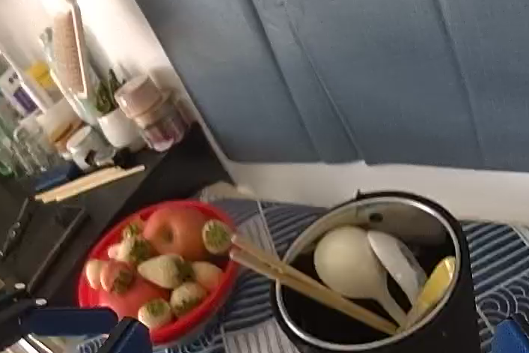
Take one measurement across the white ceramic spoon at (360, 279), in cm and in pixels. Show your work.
True size: about 3.0 cm
Edges: (336, 291), (383, 268)
Size in the image = sqrt((383 - 336)^2 + (291 - 268)^2) = 52 px
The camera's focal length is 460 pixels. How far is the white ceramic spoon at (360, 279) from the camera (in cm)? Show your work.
Distance from the camera = focal length * true size / size in the image = 460 * 3.0 / 52 = 26.5 cm
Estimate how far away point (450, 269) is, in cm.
22.8
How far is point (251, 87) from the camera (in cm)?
54.2
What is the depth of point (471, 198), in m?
0.48
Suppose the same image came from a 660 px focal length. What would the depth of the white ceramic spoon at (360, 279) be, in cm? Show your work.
Distance from the camera = focal length * true size / size in the image = 660 * 3.0 / 52 = 38.1 cm
